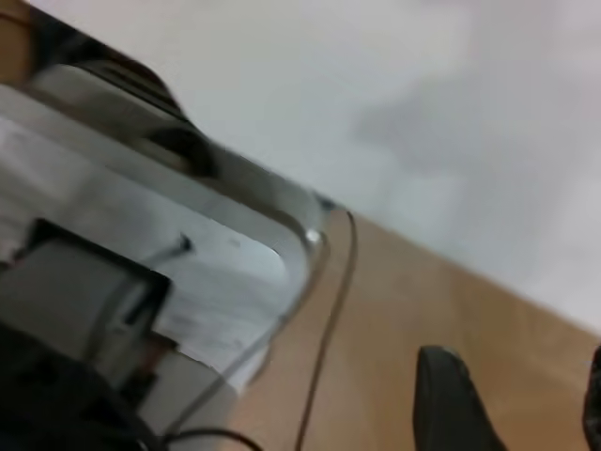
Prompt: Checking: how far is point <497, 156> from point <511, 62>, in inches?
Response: About 2 in apart.

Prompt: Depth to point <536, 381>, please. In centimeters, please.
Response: It's 131 cm away.

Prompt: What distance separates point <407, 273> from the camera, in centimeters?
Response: Depth: 125 cm.

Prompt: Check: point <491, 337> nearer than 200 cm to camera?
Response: yes

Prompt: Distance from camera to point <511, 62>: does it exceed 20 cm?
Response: yes

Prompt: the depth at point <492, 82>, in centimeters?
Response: 36 cm.

